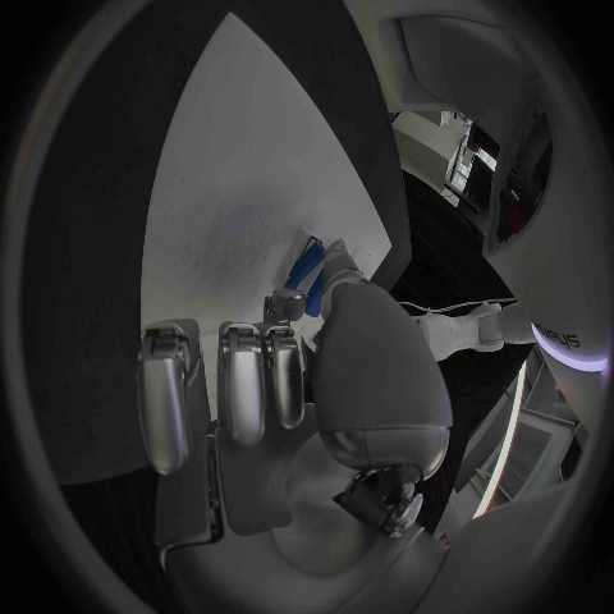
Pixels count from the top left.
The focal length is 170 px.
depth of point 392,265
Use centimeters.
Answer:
44.9 centimeters.
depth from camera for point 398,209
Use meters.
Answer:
0.266 meters.
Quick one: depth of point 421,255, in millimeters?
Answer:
1140 millimeters.
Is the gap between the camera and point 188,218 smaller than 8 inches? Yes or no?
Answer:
Yes.
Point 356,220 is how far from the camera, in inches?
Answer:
7.6 inches.
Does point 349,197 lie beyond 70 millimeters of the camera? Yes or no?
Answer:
Yes.
